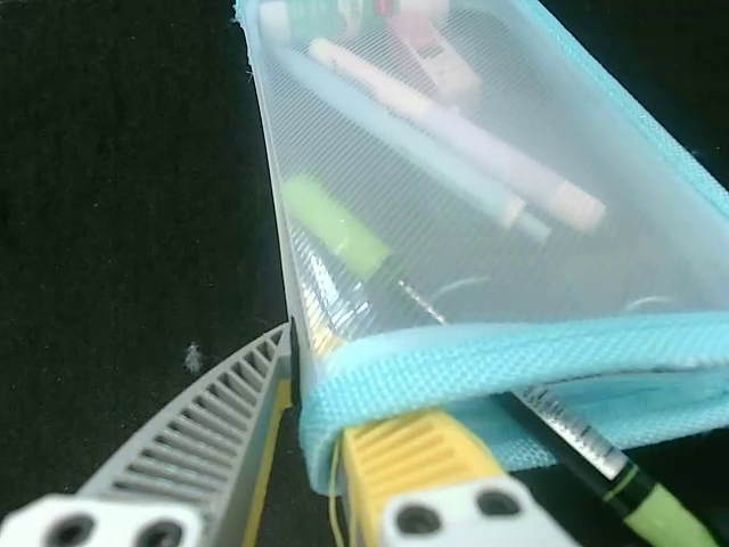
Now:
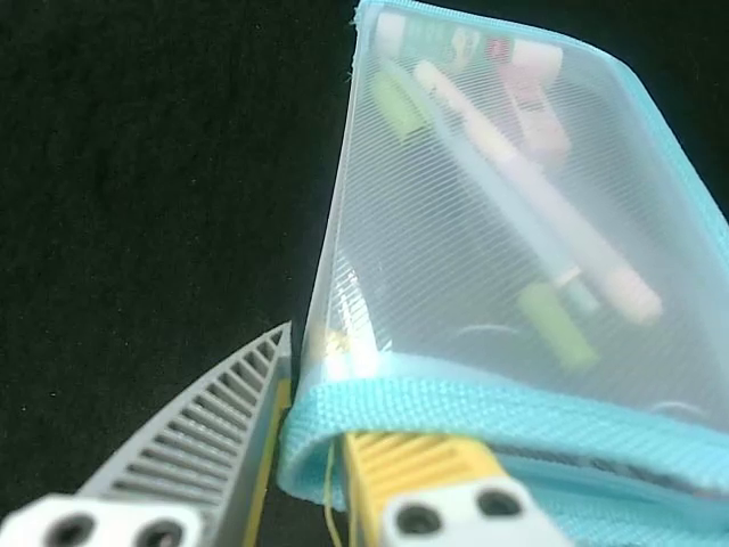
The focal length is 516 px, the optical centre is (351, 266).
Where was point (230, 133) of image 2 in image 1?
[125, 150]
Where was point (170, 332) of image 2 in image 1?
[101, 358]
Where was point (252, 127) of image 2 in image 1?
[145, 139]
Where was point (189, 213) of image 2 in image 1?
[98, 238]
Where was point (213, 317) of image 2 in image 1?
[142, 335]
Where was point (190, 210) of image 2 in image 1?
[98, 234]
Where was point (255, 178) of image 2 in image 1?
[158, 190]
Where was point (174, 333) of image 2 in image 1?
[106, 359]
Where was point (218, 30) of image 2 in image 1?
[94, 48]
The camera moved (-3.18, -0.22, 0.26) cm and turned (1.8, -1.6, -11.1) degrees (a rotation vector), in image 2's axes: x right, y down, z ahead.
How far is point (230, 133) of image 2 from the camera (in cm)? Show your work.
Match in image 1: (125, 150)
Lens distortion: small
Corrected for the turn = (125, 150) rotated by (-1.8, 1.6, 11.1) degrees = (168, 129)
Disparity in x = 168 - 230 = -62 px
Pixels from centre = 168 - 351 = -183 px
Depth = (focal length * move right - pixels from centre * move ahead) / disparity = (516 * (-3.18) - (-183) * 0.26) / (-62) = (-1640.88 - (-47.58)) / (-62) = -1593.3 / (-62) = 25.7 cm
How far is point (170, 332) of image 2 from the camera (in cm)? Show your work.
Match in image 1: (101, 358)
Lens distortion: small
Corrected for the turn = (101, 358) rotated by (-1.8, 1.6, 11.1) degrees = (103, 325)
Disparity in x = 103 - 170 = -67 px
Pixels from centre = 103 - 351 = -248 px
Depth = (focal length * move right - pixels from centre * move ahead) / disparity = (516 * (-3.18) - (-248) * 0.26) / (-67) = (-1640.88 - (-64.48)) / (-67) = -1576.4 / (-67) = 23.5 cm
